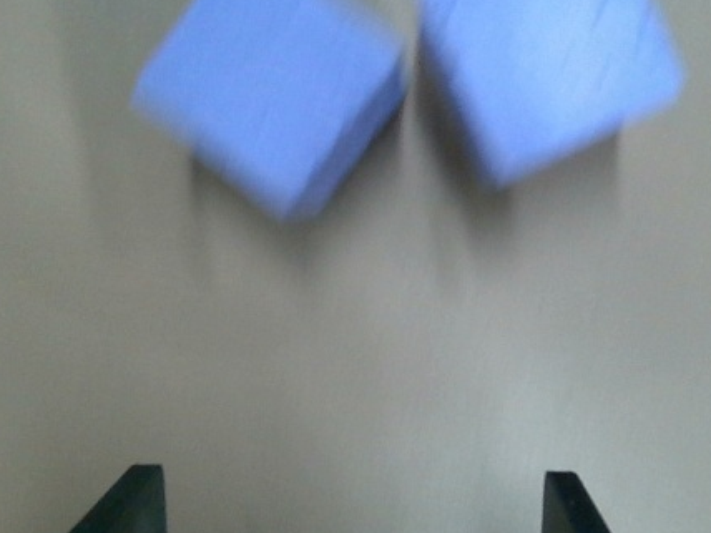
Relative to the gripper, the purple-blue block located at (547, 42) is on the right.
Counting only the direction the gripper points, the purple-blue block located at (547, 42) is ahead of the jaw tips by 3.2 cm.
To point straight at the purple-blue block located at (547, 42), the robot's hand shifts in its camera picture up.
